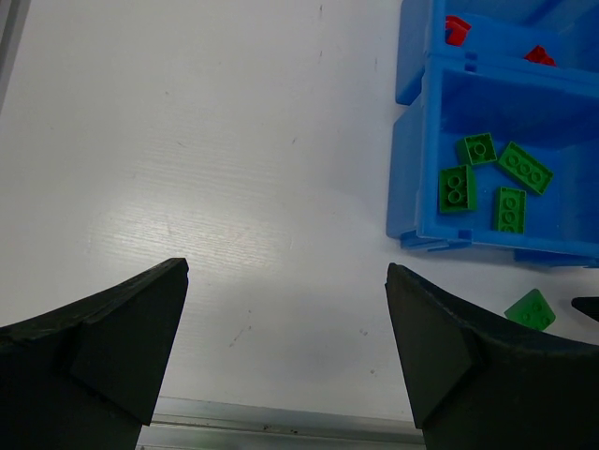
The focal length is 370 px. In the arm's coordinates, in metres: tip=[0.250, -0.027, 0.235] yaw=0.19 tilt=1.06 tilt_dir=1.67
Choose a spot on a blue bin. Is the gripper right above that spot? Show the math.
Blue bin: at (547, 114)
Where the gripper would land: (259, 281)
Error right in the picture ≈ 0.271 m
Error up in the picture ≈ 0.160 m
Picture right, in the arm's axes = (cos(yaw), sin(yaw)) = (cos(0.19), sin(0.19)) = (0.982, 0.189)
Picture up, in the arm's axes = (-sin(yaw), cos(yaw)) = (-0.189, 0.982)
Move = error right × picture right + error up × picture up = 0.271 × (0.982, 0.189) + 0.160 × (-0.189, 0.982) = (0.236, 0.208) m
Goal = tip + move = (0.250, -0.027) + (0.236, 0.208) = (0.486, 0.181) m
Length of the move = √(0.236² + 0.208²) = 0.315 m
Lined up (within 0.02 m)? 0.315 ≥ 0.02, so no
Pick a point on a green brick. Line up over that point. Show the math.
Green brick: at (520, 166)
Where the gripper would land: (259, 281)
Error right in the picture ≈ 0.286 m
Error up in the picture ≈ 0.128 m
Picture right, in the arm's axes = (cos(yaw), sin(yaw)) = (cos(0.19), sin(0.19)) = (0.982, 0.189)
Picture up, in the arm's axes = (-sin(yaw), cos(yaw)) = (-0.189, 0.982)
Move = error right × picture right + error up × picture up = 0.286 × (0.982, 0.189) + 0.128 × (-0.189, 0.982) = (0.257, 0.180) m
Goal = tip + move = (0.250, -0.027) + (0.257, 0.180) = (0.507, 0.153) m
Length of the move = √(0.257² + 0.180²) = 0.314 m
Already lined up (within 0.02 m)? 0.314 ≥ 0.02, so no
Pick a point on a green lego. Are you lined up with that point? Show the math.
Green lego: at (510, 201)
Where the gripper would land: (259, 281)
Error right in the picture ≈ 0.274 m
Error up in the picture ≈ 0.089 m
Picture right, in the arm's axes = (cos(yaw), sin(yaw)) = (cos(0.19), sin(0.19)) = (0.982, 0.189)
Picture up, in the arm's axes = (-sin(yaw), cos(yaw)) = (-0.189, 0.982)
Move = error right × picture right + error up × picture up = 0.274 × (0.982, 0.189) + 0.089 × (-0.189, 0.982) = (0.252, 0.139) m
Goal = tip + move = (0.250, -0.027) + (0.252, 0.139) = (0.502, 0.112) m
Length of the move = √(0.252² + 0.139²) = 0.288 m
Lined up (within 0.02 m)? 0.288 ≥ 0.02, so no
